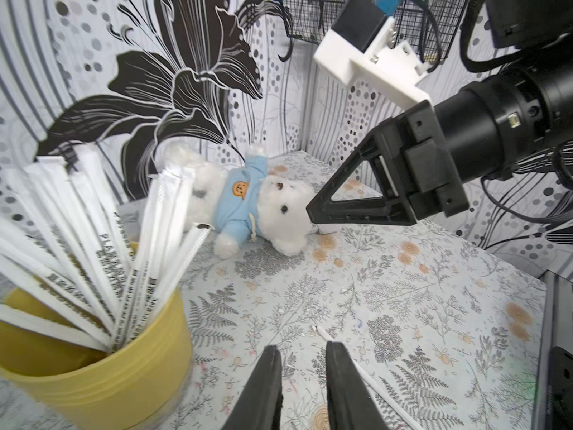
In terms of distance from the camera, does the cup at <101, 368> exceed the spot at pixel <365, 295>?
No
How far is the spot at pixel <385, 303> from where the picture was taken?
39.7 cm
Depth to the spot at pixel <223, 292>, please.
38.9 cm
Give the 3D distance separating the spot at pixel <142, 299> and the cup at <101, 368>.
5.6 cm
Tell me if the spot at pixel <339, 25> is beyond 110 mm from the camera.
Yes
